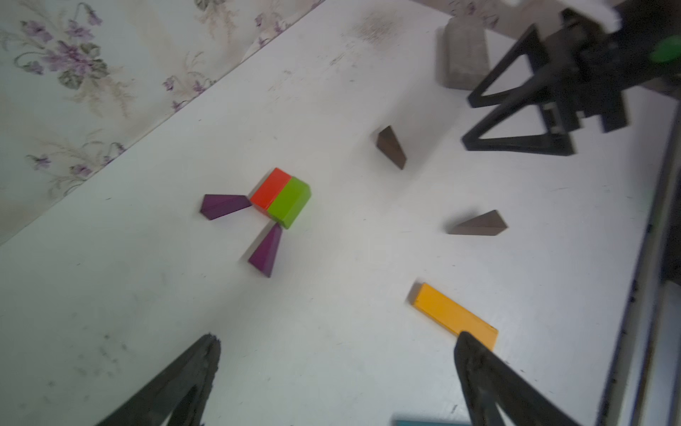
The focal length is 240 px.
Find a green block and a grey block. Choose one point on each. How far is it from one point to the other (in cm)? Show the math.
Green block: at (284, 209), depth ~ 31.8 cm
Grey block: at (466, 63), depth ~ 42.5 cm
Offset across the image ~ 38.7 cm
Depth offset = 42.5 - 31.8 = 10.7 cm
Total distance = sqrt(offset across the image**2 + depth offset**2) = sqrt(38.7**2 + 10.7**2) = 40.2 cm
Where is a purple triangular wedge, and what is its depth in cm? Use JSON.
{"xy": [218, 206], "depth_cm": 32.6}
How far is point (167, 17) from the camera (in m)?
0.39
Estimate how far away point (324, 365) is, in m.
0.27
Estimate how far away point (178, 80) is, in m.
0.44
